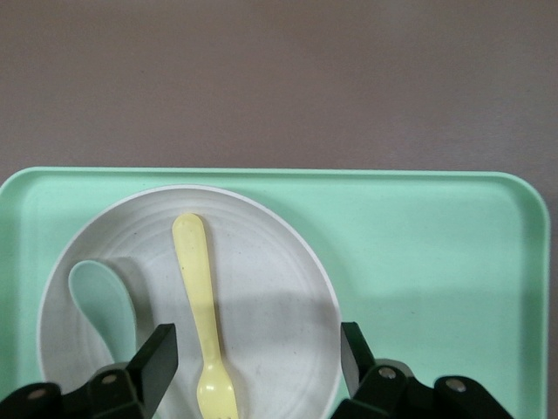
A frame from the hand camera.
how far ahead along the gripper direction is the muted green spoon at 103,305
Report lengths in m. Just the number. 0.065
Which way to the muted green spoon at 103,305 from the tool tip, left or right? left
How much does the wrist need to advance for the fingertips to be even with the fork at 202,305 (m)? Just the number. 0.066
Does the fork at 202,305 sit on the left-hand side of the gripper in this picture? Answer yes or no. yes
